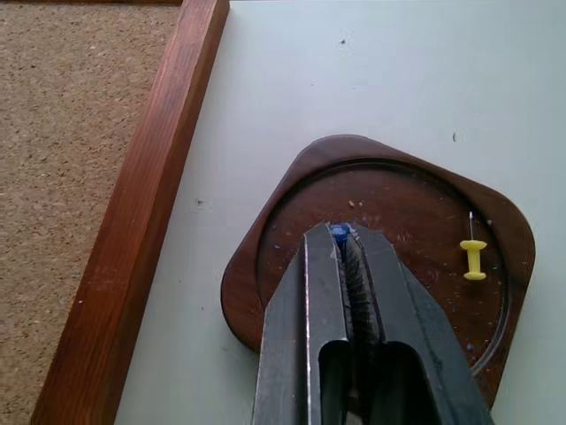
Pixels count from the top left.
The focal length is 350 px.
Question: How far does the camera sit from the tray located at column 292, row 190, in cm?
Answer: 12

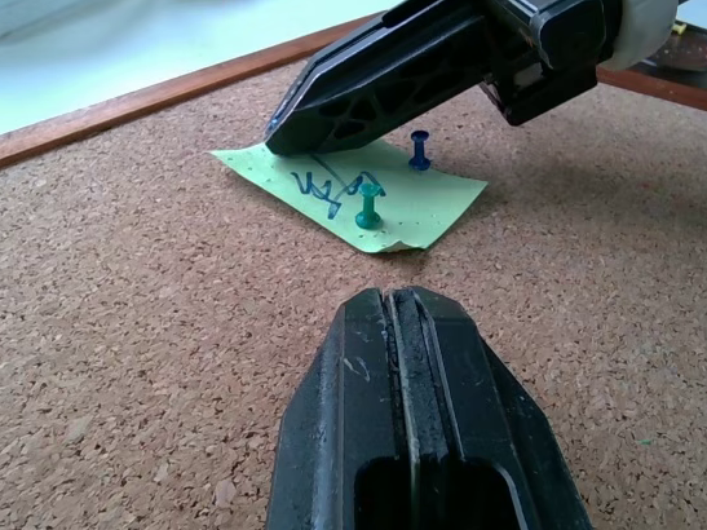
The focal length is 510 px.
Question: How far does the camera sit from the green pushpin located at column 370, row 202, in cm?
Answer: 15

